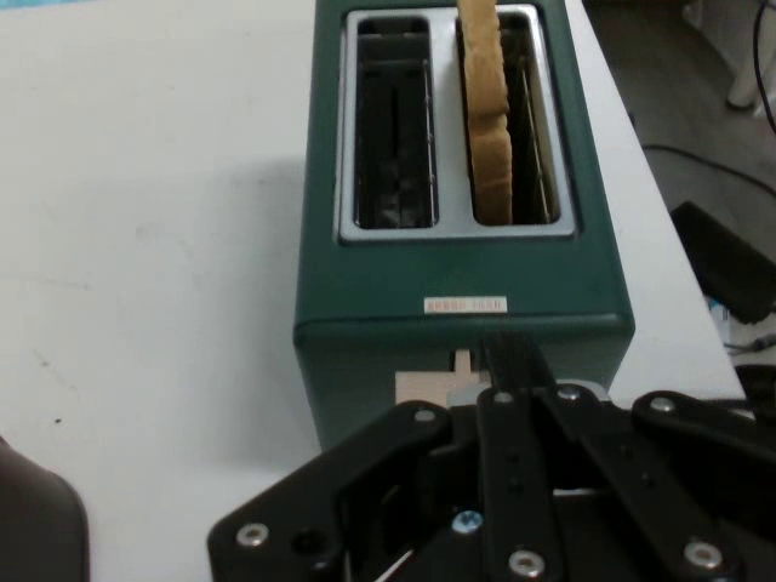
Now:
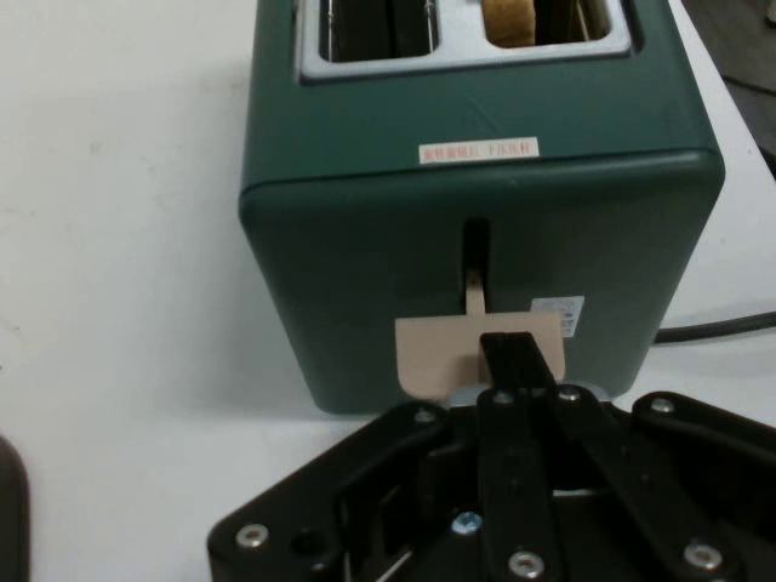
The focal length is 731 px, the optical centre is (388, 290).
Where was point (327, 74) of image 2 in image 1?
[359, 238]
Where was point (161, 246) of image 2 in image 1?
[196, 321]
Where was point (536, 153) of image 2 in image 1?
[505, 309]
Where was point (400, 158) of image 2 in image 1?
[410, 307]
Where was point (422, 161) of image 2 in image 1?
[426, 311]
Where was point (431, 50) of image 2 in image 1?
[433, 221]
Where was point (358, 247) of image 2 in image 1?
[376, 364]
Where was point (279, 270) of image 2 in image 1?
[316, 376]
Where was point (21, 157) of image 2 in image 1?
[75, 235]
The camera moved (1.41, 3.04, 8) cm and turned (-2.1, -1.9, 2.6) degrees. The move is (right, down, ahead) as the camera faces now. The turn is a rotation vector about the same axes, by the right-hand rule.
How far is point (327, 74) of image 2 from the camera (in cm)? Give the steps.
Same point in image 1: (359, 238)
Lens distortion: small
With the camera's turn undone = (359, 238) rotated by (2.1, 1.9, -2.6) degrees = (380, 212)
Parallax in y = 212 - 74 = 138 px
Pixels from centre = 212 - 290 = -78 px
Depth = (focal length * move down - pixels from centre * move ahead) / parallax = (731 * 3.04 - (-78) * 8) / 138 = (2222.24 - (-624)) / 138 = 2846.24 / 138 = 20.6 cm
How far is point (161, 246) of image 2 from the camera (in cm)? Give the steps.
Same point in image 1: (196, 321)
Lens distortion: small
With the camera's turn undone = (196, 321) rotated by (2.1, 1.9, -2.6) degrees = (223, 302)
Parallax in x = 223 - 161 = 62 px
Pixels from centre = 223 - 388 = -165 px
Depth = (focal length * move right - pixels from centre * move ahead) / parallax = (731 * 1.41 - (-165) * 8) / 62 = (1030.71 - (-1320)) / 62 = 2350.71 / 62 = 37.9 cm
